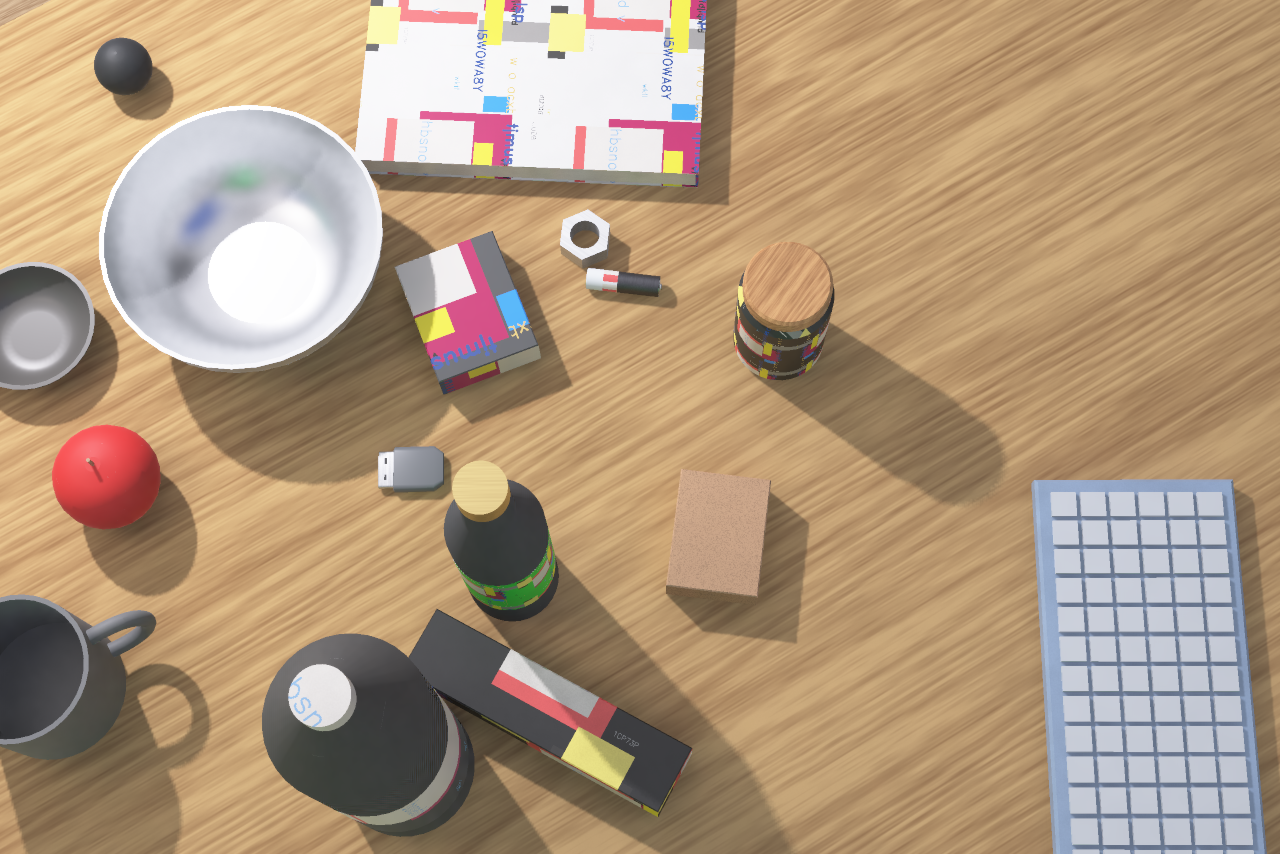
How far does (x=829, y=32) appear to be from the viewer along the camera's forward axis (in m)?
1.333

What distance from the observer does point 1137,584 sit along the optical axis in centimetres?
120.0

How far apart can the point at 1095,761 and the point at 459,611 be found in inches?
16.37

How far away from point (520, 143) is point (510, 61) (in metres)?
0.063

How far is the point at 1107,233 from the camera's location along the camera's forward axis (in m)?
1.287

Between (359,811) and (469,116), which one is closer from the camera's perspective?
(359,811)

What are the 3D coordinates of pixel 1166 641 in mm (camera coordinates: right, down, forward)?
(335, 137, 1189)

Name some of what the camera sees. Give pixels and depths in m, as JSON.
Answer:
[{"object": "jar", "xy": [783, 310], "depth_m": 1.157}, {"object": "bottle", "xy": [500, 543], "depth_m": 1.055}]

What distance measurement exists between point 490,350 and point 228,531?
0.210 meters

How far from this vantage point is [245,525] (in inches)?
48.63

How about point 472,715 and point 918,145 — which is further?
point 918,145

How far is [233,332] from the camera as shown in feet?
4.155

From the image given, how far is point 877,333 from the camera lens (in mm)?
1268

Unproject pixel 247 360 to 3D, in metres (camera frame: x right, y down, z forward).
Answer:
(-0.261, -0.044, 1.240)

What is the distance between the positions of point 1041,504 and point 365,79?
0.546 metres

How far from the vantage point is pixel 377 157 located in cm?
128.4

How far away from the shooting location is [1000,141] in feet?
4.289

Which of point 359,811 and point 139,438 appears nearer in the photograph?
point 359,811
